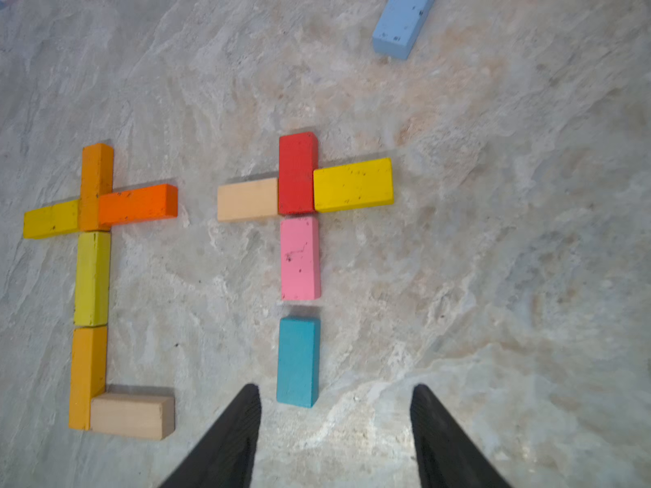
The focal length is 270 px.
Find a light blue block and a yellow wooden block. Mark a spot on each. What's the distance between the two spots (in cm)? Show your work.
Light blue block: at (299, 331), depth ≈ 21.1 cm
Yellow wooden block: at (356, 185), depth ≈ 20.8 cm
Offset across the image ≈ 11.3 cm
Depth offset = 21.1 - 20.8 = 0.3 cm
Straight-line distance = √(offset across the image² + depth offset²) = √(11.3² + 0.3²) = 11.3 cm
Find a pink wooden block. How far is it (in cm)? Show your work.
Pixel: (299, 242)
Opposite edges: (281, 259), (319, 257)
Apparent size = √((319 - 281)² + (259 - 257)²) = 38 px
True size ≈ 3.1 cm
Depth = focal length · true size / apparent size = 270 · 3.1 / 38 = 22.0 cm
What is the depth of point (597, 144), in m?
0.18
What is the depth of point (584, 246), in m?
0.18
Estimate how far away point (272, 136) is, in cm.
25.0
